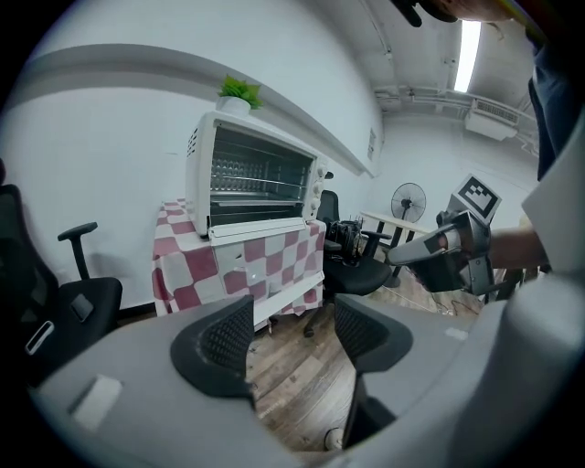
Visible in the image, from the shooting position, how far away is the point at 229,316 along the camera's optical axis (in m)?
0.060

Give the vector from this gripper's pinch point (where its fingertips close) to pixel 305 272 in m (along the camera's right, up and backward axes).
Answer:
(0.053, -0.137, -0.509)

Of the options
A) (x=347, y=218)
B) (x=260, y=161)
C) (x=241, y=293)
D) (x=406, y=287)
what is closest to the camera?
(x=241, y=293)

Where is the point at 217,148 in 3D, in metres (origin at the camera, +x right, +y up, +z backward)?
(-0.267, 0.296, -0.412)

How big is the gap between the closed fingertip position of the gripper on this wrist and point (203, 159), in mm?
279

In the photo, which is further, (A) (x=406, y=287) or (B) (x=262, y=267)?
(A) (x=406, y=287)

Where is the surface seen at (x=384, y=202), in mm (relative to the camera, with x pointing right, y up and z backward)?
(1913, 609, -2542)

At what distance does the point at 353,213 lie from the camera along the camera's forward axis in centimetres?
243.5

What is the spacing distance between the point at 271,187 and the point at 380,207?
2.821 meters

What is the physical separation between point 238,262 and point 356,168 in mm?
2379

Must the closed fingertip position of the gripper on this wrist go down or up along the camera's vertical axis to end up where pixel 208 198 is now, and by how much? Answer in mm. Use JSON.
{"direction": "up", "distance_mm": 121}

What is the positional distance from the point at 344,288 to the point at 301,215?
0.393m

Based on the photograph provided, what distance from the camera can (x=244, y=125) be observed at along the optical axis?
0.238 m

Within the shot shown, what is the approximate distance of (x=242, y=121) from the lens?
0.231 meters

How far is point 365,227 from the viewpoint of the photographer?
257.5 centimetres

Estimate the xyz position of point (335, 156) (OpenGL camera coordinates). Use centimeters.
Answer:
(55.1, 95.3, -158.8)

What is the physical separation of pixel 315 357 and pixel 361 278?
0.533 m

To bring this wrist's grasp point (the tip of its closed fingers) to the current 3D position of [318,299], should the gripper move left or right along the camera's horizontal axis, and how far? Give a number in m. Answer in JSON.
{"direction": "right", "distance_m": 0.122}

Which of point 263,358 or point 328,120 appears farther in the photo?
point 328,120

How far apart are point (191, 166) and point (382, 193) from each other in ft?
10.435

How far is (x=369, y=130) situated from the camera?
5.940 feet

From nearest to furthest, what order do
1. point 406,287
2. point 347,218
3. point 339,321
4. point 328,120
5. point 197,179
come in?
point 339,321, point 197,179, point 328,120, point 406,287, point 347,218

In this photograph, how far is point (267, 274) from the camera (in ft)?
1.410

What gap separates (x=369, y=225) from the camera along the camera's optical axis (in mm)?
2516

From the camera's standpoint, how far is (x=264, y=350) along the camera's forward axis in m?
0.633

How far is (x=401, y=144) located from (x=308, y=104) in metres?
2.561

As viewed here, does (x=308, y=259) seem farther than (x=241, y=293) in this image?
Yes
